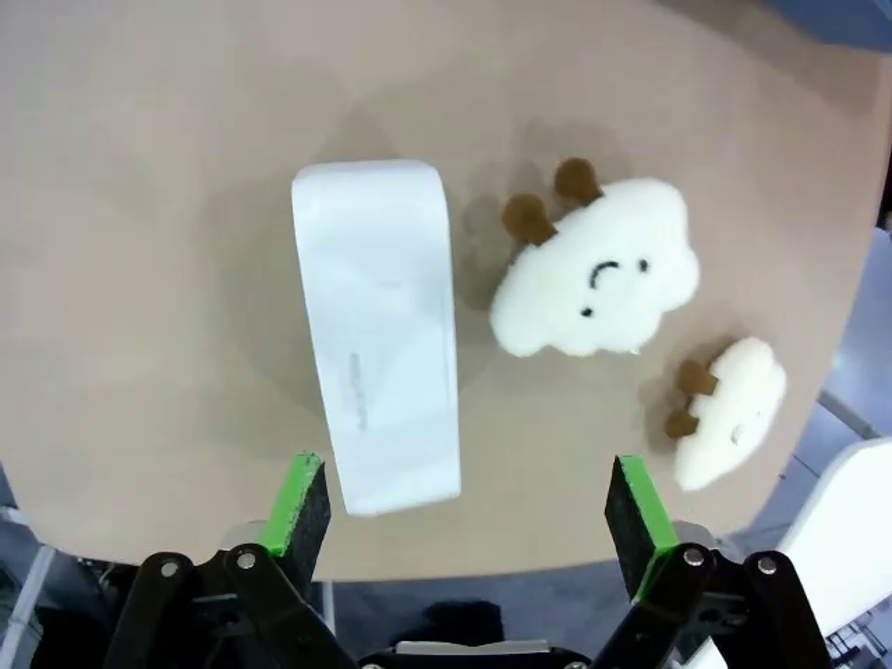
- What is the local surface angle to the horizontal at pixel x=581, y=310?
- 15 degrees
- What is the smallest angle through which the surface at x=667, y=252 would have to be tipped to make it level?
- 12 degrees
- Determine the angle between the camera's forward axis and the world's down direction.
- 26 degrees
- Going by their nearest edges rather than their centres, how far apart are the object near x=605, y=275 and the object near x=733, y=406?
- 6.4 cm
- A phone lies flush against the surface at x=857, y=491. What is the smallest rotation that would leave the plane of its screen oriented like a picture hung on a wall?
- 89 degrees
